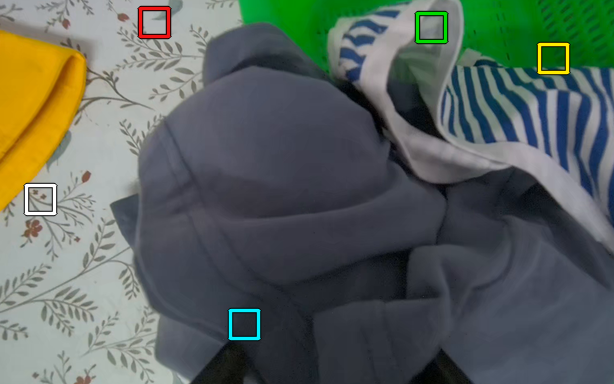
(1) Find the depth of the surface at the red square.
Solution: About 0.245 m
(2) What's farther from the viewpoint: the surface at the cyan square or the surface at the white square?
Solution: The surface at the white square
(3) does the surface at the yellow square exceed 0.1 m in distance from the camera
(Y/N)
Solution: Y
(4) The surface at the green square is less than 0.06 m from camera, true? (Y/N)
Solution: N
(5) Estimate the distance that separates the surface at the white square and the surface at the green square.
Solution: About 0.293 m
